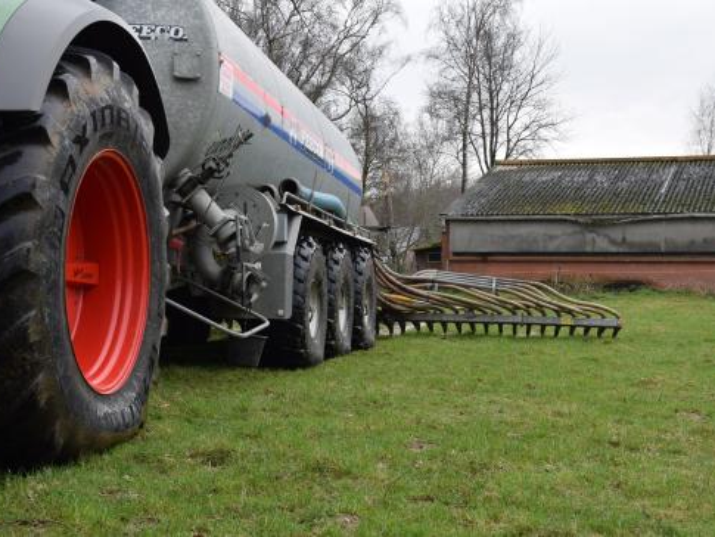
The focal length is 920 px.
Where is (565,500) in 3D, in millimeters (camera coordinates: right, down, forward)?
(922, 1030, 4056)

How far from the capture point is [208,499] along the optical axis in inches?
152

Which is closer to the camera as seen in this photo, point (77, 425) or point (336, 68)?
point (77, 425)

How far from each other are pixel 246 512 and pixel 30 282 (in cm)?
124

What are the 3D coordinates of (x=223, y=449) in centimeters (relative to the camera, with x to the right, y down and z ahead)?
(-70, 95, 480)

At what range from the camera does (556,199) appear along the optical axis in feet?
119

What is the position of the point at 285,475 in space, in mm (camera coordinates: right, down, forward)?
(-343, 985, 4358)

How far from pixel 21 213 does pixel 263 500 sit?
153 centimetres

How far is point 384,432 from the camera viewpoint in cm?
553

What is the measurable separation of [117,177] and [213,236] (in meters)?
2.63

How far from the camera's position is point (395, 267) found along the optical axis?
144 ft

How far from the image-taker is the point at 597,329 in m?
14.4

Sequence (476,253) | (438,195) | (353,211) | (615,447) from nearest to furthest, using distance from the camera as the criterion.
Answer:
(615,447)
(353,211)
(476,253)
(438,195)

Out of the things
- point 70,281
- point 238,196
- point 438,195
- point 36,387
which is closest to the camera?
point 36,387

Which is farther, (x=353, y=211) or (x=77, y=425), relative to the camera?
(x=353, y=211)

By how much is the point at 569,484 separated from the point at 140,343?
222 centimetres

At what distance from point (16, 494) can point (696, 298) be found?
28.2m

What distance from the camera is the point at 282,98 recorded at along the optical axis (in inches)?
341

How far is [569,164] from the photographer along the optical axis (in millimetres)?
40464

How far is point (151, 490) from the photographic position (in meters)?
3.92

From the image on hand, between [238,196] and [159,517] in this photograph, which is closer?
[159,517]

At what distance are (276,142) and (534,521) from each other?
5.35m

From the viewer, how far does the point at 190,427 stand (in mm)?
5433
